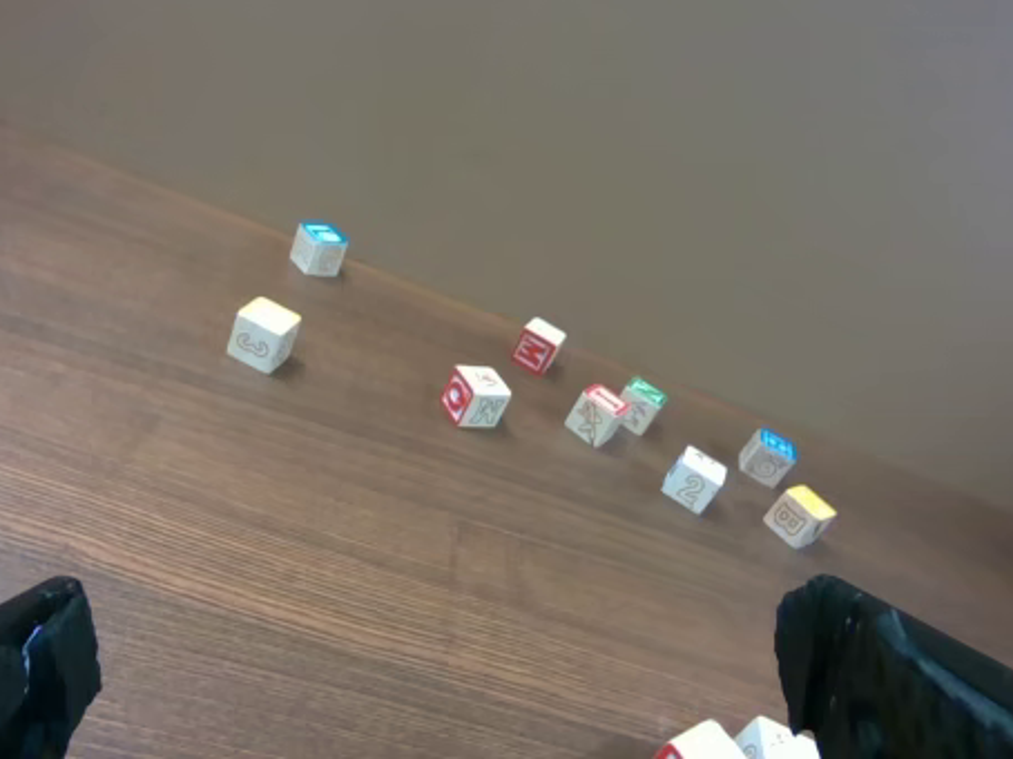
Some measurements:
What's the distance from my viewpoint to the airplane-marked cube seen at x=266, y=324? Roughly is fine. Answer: Roughly 42 cm from the viewpoint.
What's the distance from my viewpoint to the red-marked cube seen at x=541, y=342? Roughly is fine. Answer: Roughly 57 cm from the viewpoint.
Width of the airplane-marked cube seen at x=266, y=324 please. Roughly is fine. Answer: The airplane-marked cube seen at x=266, y=324: about 3 cm.
